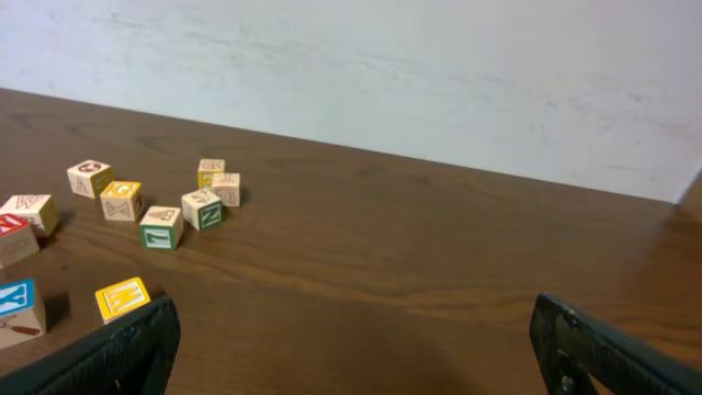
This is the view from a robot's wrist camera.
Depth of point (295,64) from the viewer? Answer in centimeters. That's 54.6 cm.
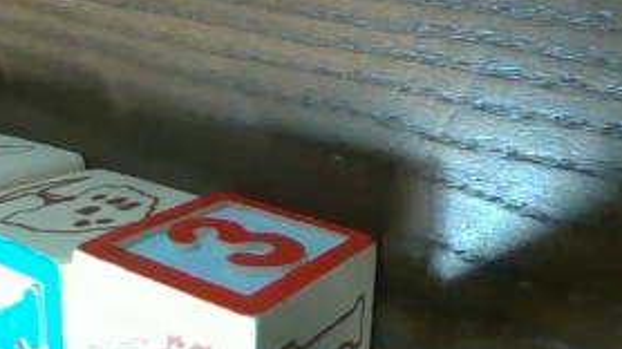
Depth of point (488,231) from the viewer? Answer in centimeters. That's 9.2 cm.
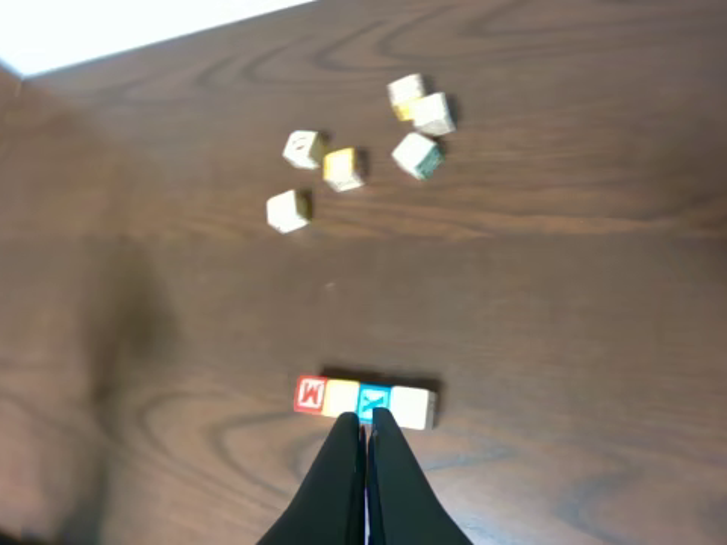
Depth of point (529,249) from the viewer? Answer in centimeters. That's 43.0 cm.
